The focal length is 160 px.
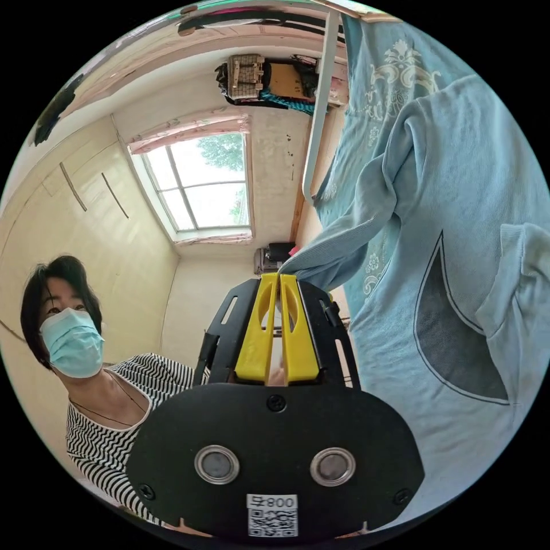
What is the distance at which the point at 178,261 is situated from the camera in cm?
526.1

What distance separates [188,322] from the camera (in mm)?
4527

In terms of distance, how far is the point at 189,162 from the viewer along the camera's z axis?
9.343 ft

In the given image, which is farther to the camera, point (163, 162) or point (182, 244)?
point (182, 244)

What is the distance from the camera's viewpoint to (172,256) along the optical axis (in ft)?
15.979

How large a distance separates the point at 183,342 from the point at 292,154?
18.880 ft

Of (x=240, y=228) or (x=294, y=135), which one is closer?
(x=294, y=135)

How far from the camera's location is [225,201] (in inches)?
158.01

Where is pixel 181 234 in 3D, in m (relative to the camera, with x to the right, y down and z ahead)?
(-3.204, -1.530, 4.745)

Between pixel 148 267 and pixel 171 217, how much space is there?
5.561ft

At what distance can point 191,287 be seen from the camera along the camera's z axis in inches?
197.23

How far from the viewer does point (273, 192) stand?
3.576 meters

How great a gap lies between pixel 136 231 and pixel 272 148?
3.765 m

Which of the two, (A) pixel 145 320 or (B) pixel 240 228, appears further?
(B) pixel 240 228

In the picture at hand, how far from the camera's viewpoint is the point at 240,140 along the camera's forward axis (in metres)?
2.501

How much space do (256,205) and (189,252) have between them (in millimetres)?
3105

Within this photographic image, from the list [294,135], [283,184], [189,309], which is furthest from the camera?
[189,309]

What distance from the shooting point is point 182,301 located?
477.8 cm

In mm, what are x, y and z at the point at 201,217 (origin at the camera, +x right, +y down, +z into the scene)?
(-2336, -1932, 4432)

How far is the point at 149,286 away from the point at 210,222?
2.679 m

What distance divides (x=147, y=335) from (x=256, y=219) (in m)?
4.586

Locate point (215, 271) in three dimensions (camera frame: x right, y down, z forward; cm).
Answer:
(-216.1, -29.0, 536.3)

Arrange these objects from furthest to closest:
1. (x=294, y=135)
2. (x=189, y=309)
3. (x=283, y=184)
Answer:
(x=189, y=309), (x=283, y=184), (x=294, y=135)
